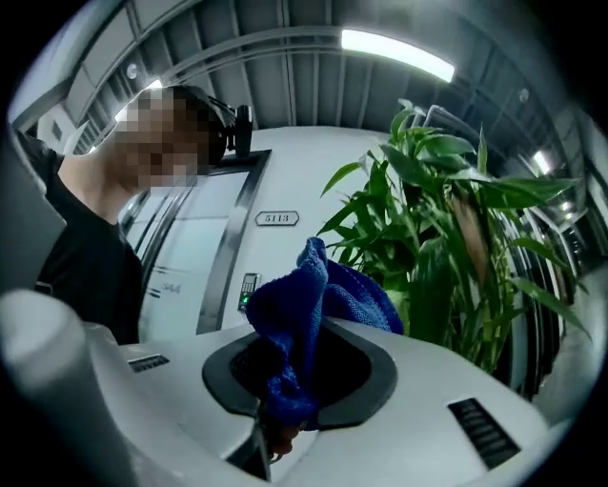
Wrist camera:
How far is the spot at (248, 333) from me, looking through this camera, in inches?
The depth is 2.9 in.

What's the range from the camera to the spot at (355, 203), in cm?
About 31.9 cm.

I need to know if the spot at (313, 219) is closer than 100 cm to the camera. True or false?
true

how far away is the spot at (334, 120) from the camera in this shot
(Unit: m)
It's 1.453 m away.

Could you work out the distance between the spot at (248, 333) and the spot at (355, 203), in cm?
Roughly 32.5 cm.

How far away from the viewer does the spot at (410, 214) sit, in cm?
The spot at (410, 214) sits about 27.7 cm away.

